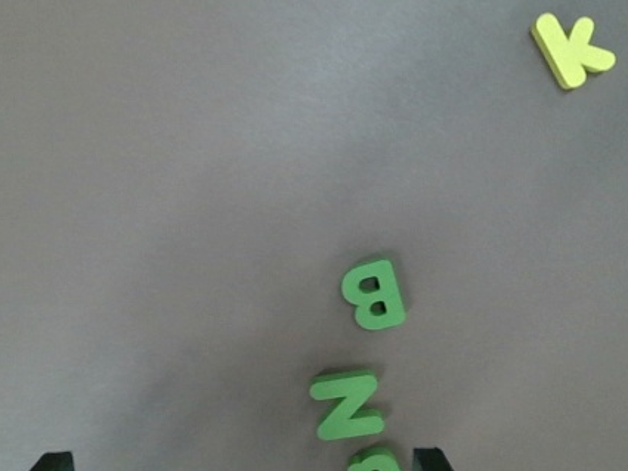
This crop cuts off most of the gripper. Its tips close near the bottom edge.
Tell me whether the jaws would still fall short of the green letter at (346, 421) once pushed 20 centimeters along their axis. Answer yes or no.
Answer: no
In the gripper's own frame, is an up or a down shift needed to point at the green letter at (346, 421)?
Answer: down
